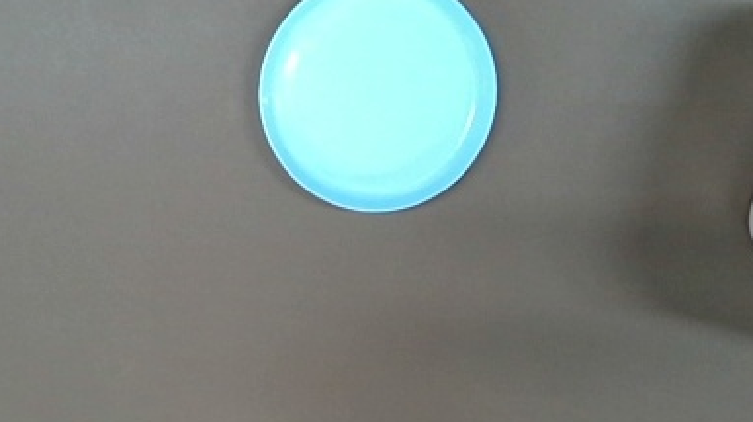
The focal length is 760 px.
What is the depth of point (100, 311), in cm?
66.0
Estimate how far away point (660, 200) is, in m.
0.618
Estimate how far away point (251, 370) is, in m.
0.664
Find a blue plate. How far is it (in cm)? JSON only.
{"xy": [380, 65], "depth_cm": 60.3}
